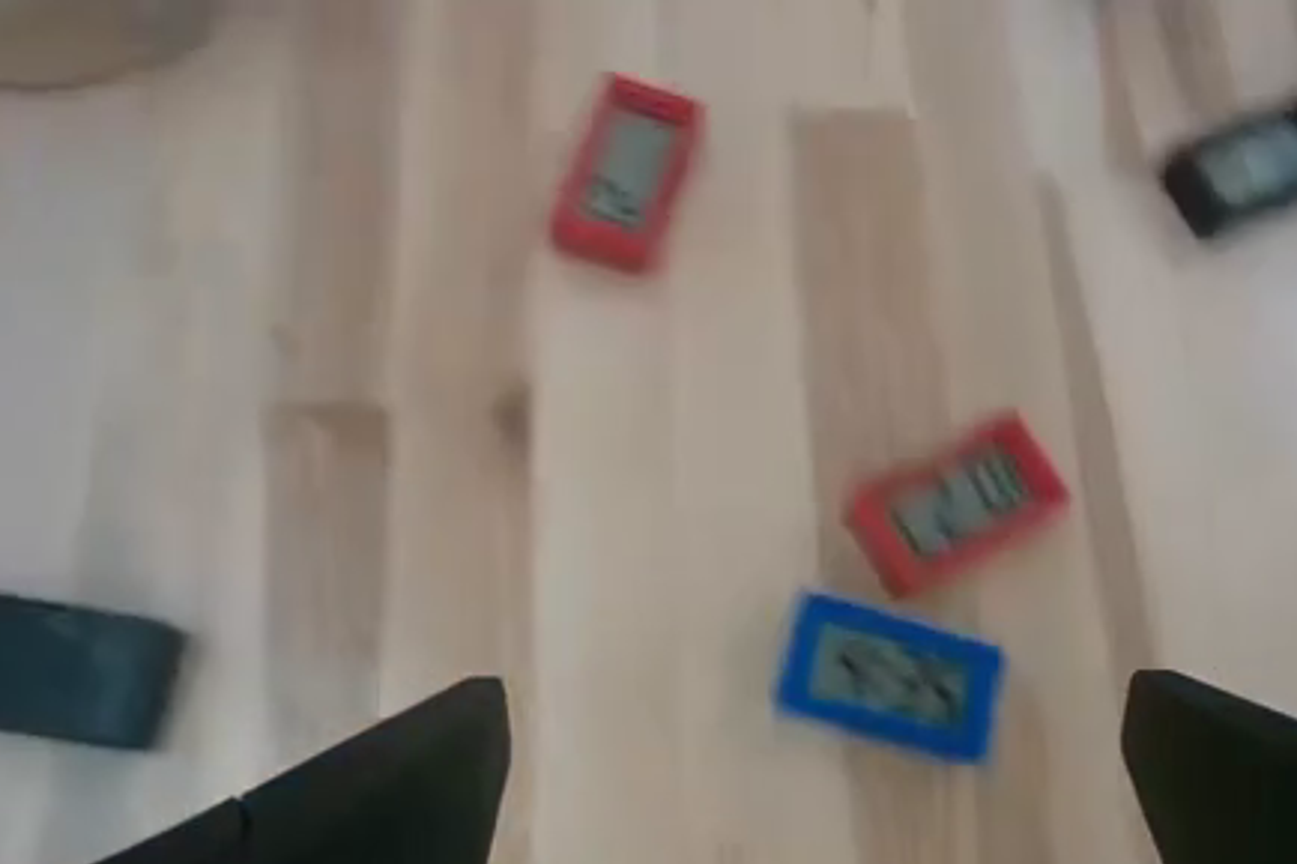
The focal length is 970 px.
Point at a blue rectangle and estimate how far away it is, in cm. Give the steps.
Position in the image: (892, 674)
Edges: (783, 647), (993, 707)
Apparent size = √((993 − 783)² + (707 − 647)²) = 218 px
True size ≈ 6.4 cm
Depth = focal length × true size / apparent size = 970 × 6.4 / 218 = 28.5 cm
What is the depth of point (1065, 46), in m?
0.372
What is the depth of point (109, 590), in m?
0.282
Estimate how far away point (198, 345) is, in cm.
30.4
